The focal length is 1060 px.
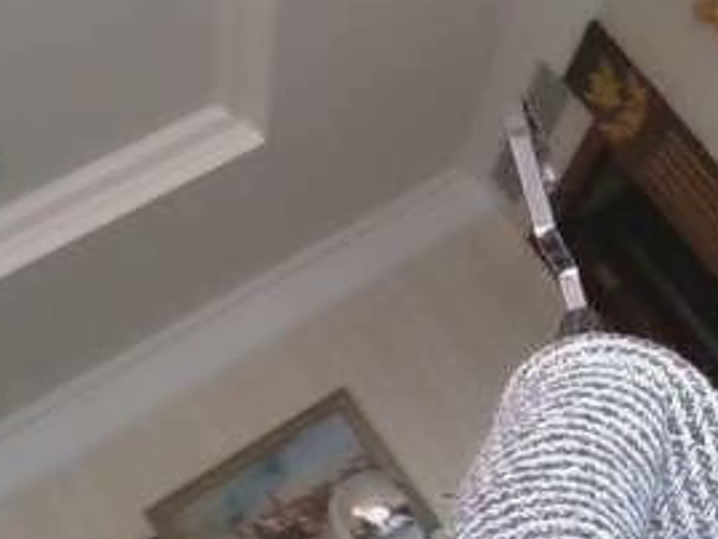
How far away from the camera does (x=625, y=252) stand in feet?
13.34

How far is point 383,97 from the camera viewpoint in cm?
334.1

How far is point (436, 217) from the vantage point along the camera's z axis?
13.756 feet

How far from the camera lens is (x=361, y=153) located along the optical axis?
11.764 feet

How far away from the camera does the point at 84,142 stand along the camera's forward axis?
2.80m

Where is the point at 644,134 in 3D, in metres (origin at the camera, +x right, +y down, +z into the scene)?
(0.877, -0.412, 3.183)

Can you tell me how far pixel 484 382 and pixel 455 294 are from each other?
370mm

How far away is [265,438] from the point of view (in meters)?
3.72

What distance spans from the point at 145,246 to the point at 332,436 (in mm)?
1020

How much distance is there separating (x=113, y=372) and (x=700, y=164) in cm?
210.7

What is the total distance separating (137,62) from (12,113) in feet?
1.05

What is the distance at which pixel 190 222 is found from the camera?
3.24 m

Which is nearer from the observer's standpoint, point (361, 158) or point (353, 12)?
point (353, 12)

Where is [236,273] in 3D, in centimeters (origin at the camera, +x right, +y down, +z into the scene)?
(-42.5, 1.9, 378.6)

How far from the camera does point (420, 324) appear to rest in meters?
4.00

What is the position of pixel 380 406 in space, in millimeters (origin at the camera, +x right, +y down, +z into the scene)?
(83, 505, 3834)

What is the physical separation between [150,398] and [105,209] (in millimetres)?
1043

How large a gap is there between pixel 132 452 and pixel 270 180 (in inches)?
42.54

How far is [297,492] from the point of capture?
143.83 inches
